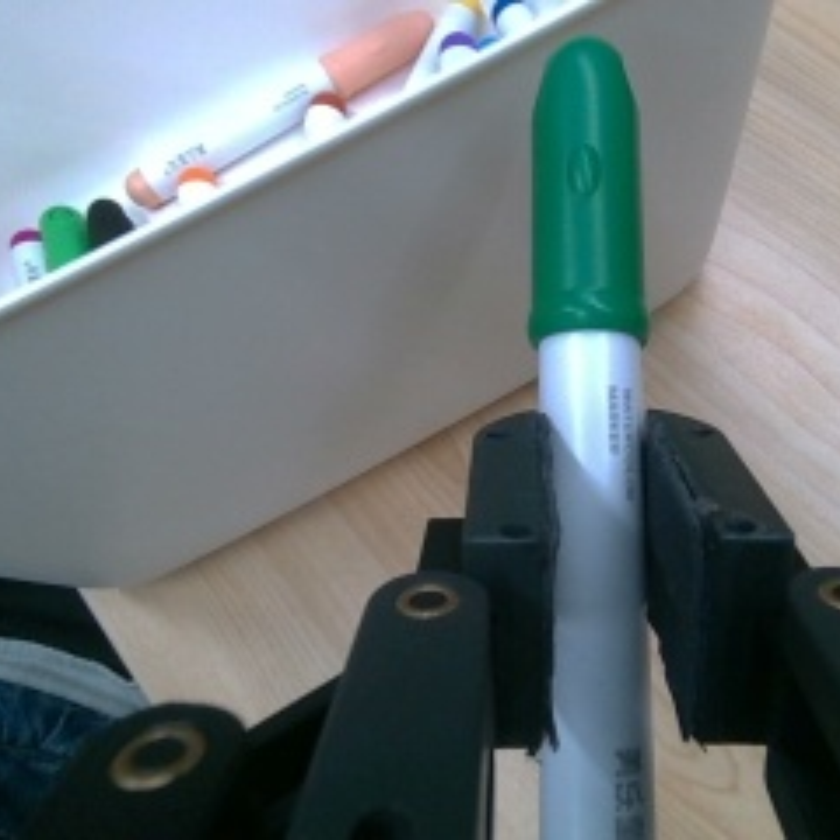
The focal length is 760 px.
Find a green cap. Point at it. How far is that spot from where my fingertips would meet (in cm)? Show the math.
Where the fingertips would meet: pixel (587, 464), depth ≈ 11.2 cm
Green cap: pixel (586, 155), depth ≈ 10.2 cm
Ahead = object depth − fingertip depth = 10.2 − 11.2 = -1.0 cm
Right of the fingertips ≈ -0.1 cm
Down from the fingertips ≈ -4.2 cm
Straight-line distance = √(ahead² + right² + down²) = √((-1.0)² + (-0.1)² + (-4.2)²) = 4.3 cm
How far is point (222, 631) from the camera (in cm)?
24.0
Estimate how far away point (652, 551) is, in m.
0.094
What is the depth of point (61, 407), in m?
0.140
